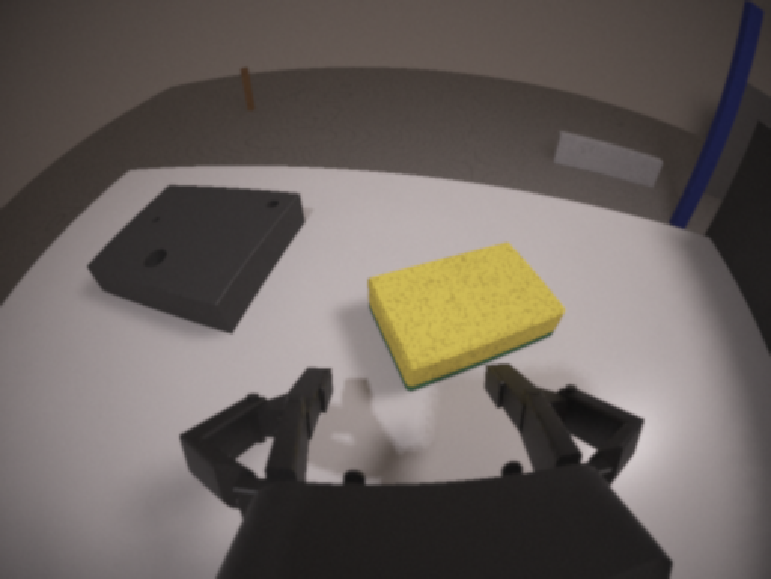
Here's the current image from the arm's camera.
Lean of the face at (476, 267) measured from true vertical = 90°
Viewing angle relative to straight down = 43°
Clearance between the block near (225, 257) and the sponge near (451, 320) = 82mm
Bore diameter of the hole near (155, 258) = 21mm
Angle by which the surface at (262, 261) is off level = 90°
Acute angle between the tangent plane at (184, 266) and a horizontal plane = 0°
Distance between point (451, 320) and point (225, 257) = 155mm
